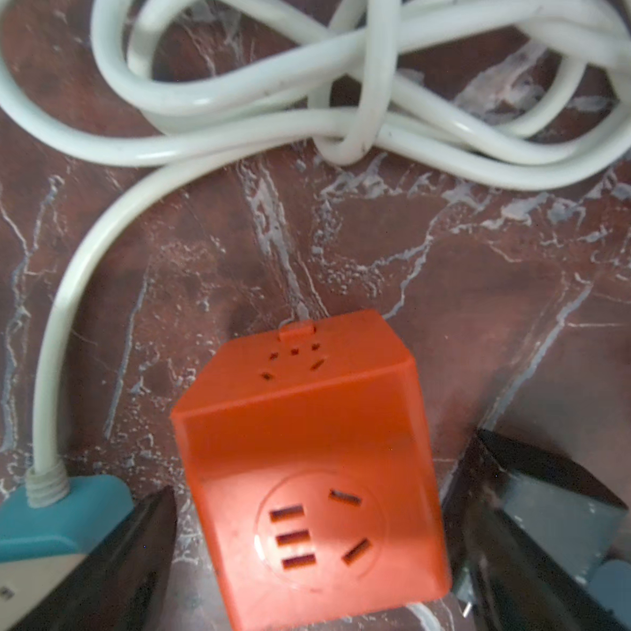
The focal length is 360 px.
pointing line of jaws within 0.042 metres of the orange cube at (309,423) yes
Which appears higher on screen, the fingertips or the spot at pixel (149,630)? the fingertips
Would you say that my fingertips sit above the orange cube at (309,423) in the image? no
